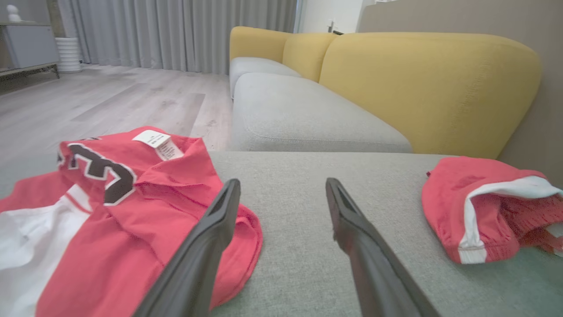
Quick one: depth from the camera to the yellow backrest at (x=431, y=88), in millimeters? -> Its depth is about 698mm.
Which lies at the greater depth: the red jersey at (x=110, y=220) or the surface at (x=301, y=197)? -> I'd go with the surface at (x=301, y=197).
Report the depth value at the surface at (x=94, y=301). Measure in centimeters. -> I'd say 13.4cm.
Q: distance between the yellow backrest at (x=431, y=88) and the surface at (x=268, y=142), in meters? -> Somewhere around 0.582m.
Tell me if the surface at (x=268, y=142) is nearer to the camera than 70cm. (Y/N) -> Y
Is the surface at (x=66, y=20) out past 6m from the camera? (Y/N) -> N
